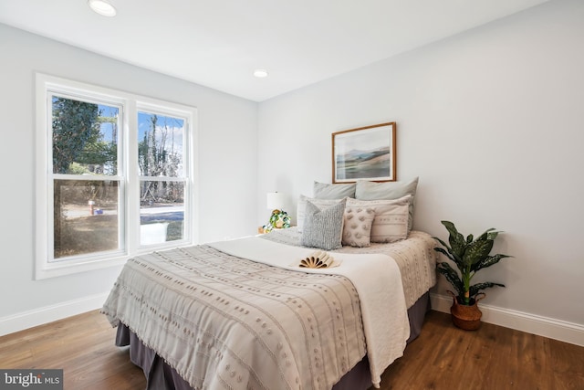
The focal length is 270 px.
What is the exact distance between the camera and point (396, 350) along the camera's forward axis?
165cm

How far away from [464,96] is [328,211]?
166cm

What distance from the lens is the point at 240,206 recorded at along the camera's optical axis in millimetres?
4238

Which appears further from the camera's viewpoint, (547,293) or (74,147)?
(74,147)

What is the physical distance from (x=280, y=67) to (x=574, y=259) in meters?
3.22

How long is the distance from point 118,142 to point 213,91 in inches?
56.9

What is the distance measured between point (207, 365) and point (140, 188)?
2.69m

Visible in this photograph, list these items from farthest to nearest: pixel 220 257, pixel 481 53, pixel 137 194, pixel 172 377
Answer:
pixel 137 194, pixel 481 53, pixel 220 257, pixel 172 377

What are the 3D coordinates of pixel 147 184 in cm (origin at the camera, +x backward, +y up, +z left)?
(-332, 13, 177)

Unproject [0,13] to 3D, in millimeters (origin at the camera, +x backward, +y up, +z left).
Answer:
(-2172, 1457, 2340)

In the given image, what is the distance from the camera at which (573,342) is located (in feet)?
6.68

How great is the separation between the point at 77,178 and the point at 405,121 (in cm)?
346

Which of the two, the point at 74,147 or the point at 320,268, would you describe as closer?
the point at 320,268

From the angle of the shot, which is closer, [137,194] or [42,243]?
[42,243]

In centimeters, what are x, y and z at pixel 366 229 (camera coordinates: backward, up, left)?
(-235, -30, -64)

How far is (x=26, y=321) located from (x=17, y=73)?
2205 millimetres

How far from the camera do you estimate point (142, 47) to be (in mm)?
2691

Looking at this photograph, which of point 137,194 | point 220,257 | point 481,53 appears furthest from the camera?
point 137,194

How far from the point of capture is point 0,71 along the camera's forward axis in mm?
2311

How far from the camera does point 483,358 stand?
1.89 m

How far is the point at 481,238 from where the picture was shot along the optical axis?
2188 millimetres

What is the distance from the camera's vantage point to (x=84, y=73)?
2.75 m

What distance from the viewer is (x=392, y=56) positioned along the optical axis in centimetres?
294
